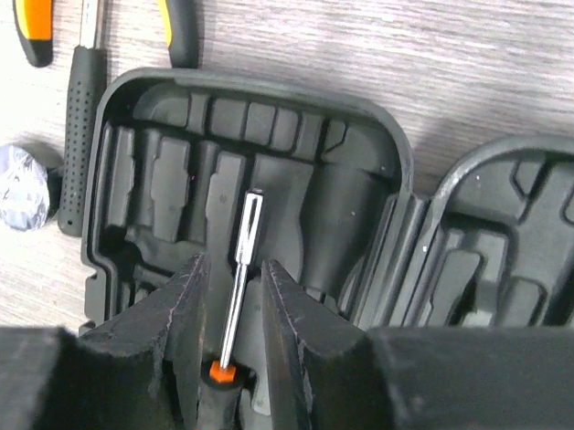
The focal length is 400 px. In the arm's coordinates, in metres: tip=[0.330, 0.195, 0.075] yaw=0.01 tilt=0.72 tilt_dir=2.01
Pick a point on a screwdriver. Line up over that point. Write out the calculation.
Screwdriver: pixel (90, 61)
Spot straight below the gripper: (261, 239)
Gap right in the image ≈ -0.095 m
Gap up in the image ≈ 0.083 m
Image right, in the arm's axes = (cos(yaw), sin(yaw)) = (cos(0.01), sin(0.01)) = (1.000, 0.010)
Image up, in the arm's axes = (-sin(yaw), cos(yaw)) = (-0.010, 1.000)
Move = gap right · image right + gap up · image up = -0.095 · (1.000, 0.010) + 0.083 · (-0.010, 1.000) = (-0.096, 0.082) m
New position = tip + move = (0.330, 0.195) + (-0.096, 0.082) = (0.234, 0.277) m
Length of the move = √((-0.096)² + 0.082²) = 0.126 m
Lined up already (within 0.02 m)? 0.126 ≥ 0.02, so no
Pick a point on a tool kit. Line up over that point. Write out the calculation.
Tool kit: pixel (499, 253)
Spot straight below the gripper: (261, 239)
Gap right in the image ≈ 0.097 m
Gap up in the image ≈ 0.002 m
Image right, in the arm's axes = (cos(yaw), sin(yaw)) = (cos(0.01), sin(0.01)) = (1.000, 0.010)
Image up, in the arm's axes = (-sin(yaw), cos(yaw)) = (-0.010, 1.000)
Move = gap right · image right + gap up · image up = 0.097 · (1.000, 0.010) + 0.002 · (-0.010, 1.000) = (0.097, 0.003) m
New position = tip + move = (0.330, 0.195) + (0.097, 0.003) = (0.427, 0.198) m
Length of the move = √(0.097² + 0.003²) = 0.097 m
Lined up already (within 0.02 m)? 0.097 ≥ 0.02, so no
